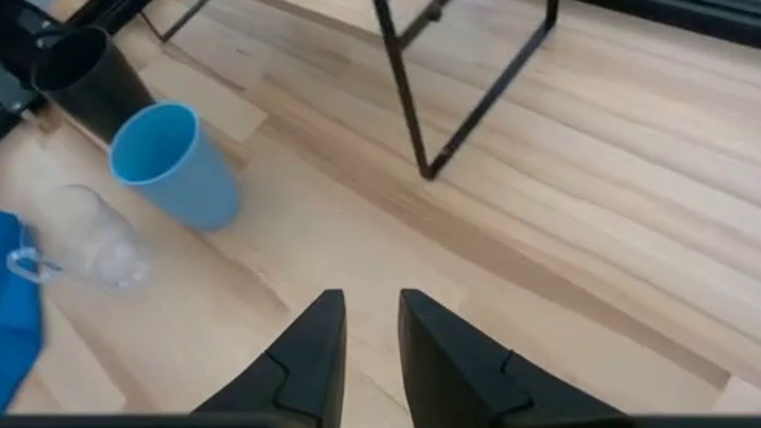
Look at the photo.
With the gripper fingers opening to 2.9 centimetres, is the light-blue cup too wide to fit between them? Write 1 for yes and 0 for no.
1
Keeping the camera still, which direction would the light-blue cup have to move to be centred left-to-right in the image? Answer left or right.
Right
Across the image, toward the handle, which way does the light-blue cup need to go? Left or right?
Left
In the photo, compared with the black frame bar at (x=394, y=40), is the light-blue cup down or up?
Down
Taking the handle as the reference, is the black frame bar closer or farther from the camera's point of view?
Closer
